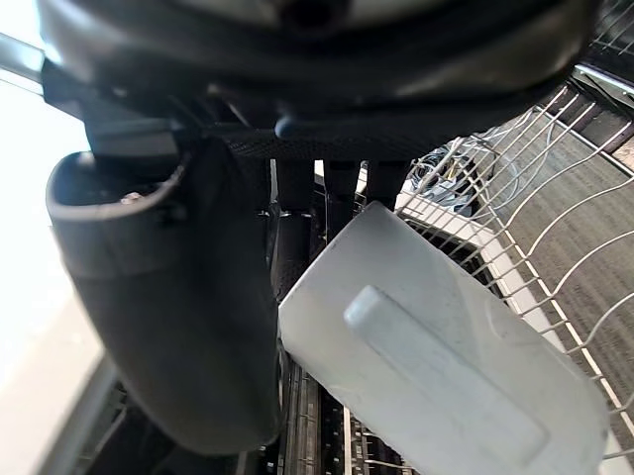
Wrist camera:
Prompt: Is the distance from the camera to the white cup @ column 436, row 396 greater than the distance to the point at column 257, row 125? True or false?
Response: True

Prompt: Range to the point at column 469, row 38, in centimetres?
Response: 4.6 centimetres

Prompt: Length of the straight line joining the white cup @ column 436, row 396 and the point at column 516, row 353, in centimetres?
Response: 3.2 centimetres

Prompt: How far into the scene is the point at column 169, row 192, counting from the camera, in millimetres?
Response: 46 millimetres

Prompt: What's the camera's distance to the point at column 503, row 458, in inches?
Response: 3.5 inches

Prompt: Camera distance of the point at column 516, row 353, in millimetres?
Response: 97 millimetres

